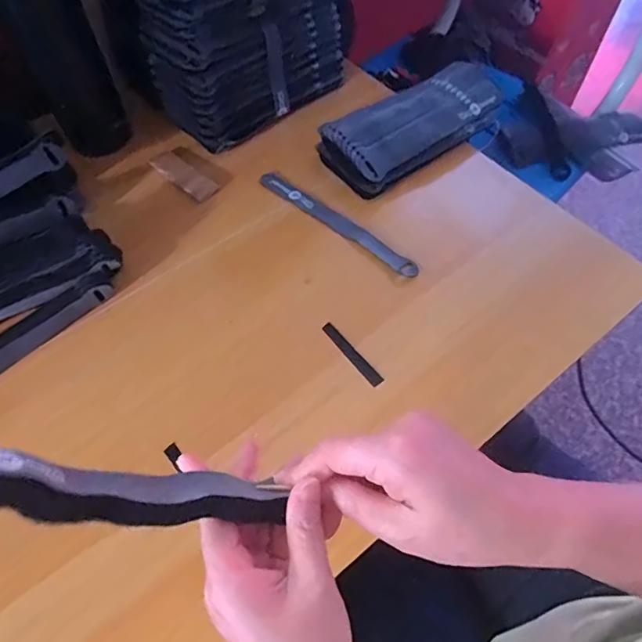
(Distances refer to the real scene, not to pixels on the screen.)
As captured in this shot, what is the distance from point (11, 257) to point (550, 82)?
4.447 ft

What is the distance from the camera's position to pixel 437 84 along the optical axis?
59.0 centimetres

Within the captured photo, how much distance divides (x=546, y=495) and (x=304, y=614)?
0.14m

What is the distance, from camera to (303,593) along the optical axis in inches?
9.41

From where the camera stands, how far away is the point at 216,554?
0.804ft

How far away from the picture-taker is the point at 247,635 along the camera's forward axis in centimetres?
23.1

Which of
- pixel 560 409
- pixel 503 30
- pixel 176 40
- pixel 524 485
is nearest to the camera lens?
pixel 524 485

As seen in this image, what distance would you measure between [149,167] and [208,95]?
10.6cm

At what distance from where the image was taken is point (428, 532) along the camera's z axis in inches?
9.52

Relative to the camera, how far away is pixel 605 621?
1.121ft

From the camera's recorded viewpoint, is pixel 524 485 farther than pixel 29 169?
No

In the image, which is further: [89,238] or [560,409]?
[560,409]

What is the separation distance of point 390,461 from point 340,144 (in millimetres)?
378

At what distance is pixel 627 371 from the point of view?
1044mm

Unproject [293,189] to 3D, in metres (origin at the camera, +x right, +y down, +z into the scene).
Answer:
(-0.030, -0.143, 0.539)

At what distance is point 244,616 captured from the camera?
0.23 metres

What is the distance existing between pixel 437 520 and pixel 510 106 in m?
0.72

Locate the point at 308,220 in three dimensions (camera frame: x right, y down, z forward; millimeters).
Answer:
(-13, -103, 511)

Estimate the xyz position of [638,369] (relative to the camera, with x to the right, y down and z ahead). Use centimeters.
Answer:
(67.1, 10.3, 105.4)

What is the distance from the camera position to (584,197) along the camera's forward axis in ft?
4.20

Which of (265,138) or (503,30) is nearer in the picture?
(265,138)

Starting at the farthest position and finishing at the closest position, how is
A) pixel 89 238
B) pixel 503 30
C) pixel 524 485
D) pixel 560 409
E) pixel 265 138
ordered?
pixel 503 30, pixel 560 409, pixel 265 138, pixel 89 238, pixel 524 485

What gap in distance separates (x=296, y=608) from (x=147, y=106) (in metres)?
0.58
